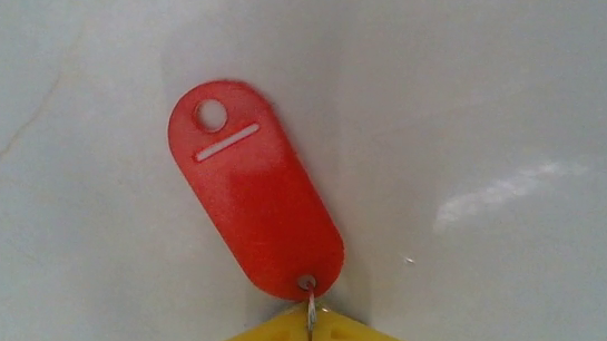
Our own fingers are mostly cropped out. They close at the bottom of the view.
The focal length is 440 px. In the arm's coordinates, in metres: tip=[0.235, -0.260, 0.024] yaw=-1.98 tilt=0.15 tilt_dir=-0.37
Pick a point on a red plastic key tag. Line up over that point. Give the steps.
Red plastic key tag: at (254, 201)
Spot straight below the gripper: (311, 315)
Offset right in the image ≈ -0.011 m
Offset up in the image ≈ 0.029 m
Image right, in the arm's axes = (cos(yaw), sin(yaw)) = (cos(-1.98), sin(-1.98)) = (-0.398, -0.917)
Image up, in the arm's axes = (-sin(yaw), cos(yaw)) = (0.917, -0.398)
Move = offset right · image right + offset up · image up = -0.011 · (-0.398, -0.917) + 0.029 · (0.917, -0.398) = (0.031, -0.001) m
New position = tip + move = (0.235, -0.260) + (0.031, -0.001) = (0.266, -0.261) m
Distance to move = √(0.031² + (-0.001)²) = 0.031 m
Lined up before moving (within 0.02 m)? 0.031 ≥ 0.02, so no
